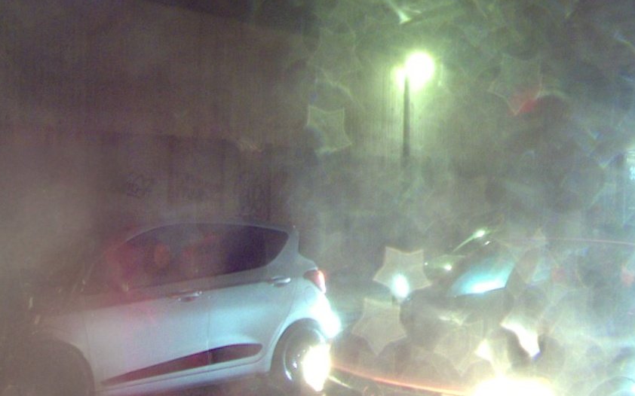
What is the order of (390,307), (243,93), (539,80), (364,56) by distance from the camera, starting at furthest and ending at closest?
(539,80) → (364,56) → (243,93) → (390,307)

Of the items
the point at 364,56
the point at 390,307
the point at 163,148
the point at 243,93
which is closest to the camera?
the point at 390,307

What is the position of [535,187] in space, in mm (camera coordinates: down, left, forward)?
(-253, -5898, 20323)

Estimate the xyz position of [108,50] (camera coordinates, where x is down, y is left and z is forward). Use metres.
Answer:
(-2.25, 3.32, 11.92)

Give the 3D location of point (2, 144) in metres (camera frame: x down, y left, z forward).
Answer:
(-0.73, 4.54, 10.82)

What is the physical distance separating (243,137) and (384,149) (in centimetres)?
379

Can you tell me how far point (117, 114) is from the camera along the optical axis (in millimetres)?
11993

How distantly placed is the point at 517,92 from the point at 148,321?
16.1m

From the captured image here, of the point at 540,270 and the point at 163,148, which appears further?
the point at 163,148

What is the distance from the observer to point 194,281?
18.8 feet

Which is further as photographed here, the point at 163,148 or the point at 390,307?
the point at 163,148

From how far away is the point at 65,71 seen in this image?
11.4 m

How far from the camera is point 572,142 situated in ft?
70.9

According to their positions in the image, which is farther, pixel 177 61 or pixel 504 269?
pixel 177 61

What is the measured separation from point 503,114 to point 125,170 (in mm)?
10771

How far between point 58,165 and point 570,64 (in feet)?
45.3

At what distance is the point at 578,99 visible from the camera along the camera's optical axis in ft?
71.4

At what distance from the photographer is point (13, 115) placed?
35.8 feet

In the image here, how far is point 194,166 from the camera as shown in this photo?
511 inches

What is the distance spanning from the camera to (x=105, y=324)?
5177 mm

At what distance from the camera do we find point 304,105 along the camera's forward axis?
14.6 meters

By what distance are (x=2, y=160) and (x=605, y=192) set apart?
18.0m

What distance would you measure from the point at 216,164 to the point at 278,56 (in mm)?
2462
